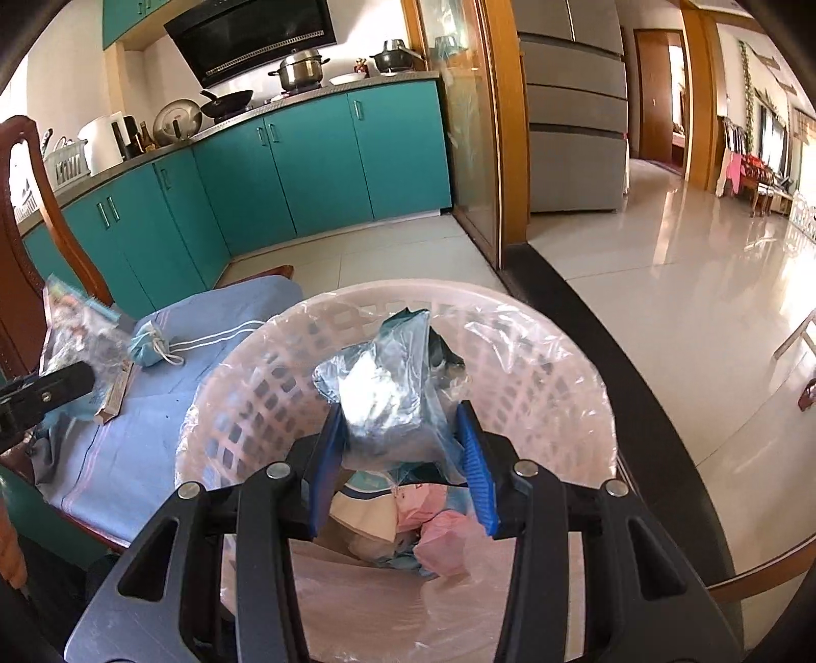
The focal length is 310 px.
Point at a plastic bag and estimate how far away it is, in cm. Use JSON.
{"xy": [398, 385], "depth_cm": 10.7}
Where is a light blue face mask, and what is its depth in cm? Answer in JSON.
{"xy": [148, 346], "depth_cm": 30.5}
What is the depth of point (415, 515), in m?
0.28
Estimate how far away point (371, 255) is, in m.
1.40
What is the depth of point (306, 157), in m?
1.32
